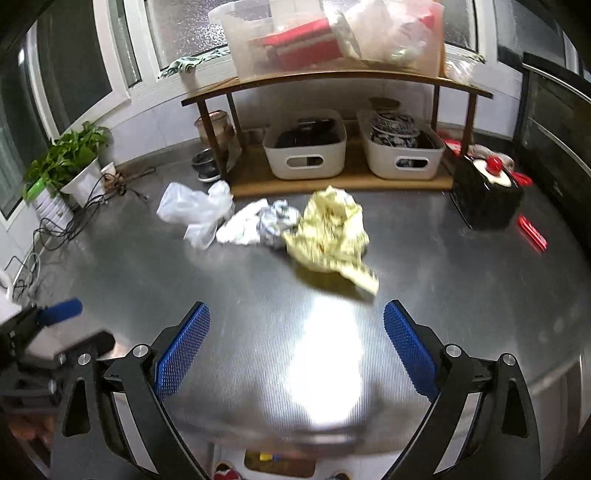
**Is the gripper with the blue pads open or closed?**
Open

**For my depth test, please say which of pixel (281, 398) and the wooden shelf seen at (332, 74) is the farther object.**
wooden shelf seen at (332, 74)

**Of pixel (100, 231) and pixel (245, 254), which is a longer way from the camera?**
pixel (100, 231)

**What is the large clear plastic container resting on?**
The wooden shelf

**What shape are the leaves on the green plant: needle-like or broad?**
Broad

